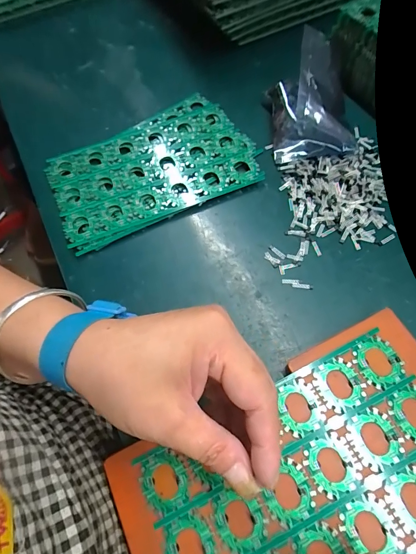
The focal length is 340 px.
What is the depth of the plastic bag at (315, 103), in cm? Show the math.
Endpoints: (306, 24), (331, 155)
True span ≈ 14.0 cm
Apparent span = √((331 - 306)² + (155 - 24)²) = 133 px
Distance from the camera = focal length × true span / apparent span = 340 × 14.0 / 133 = 35.8 cm
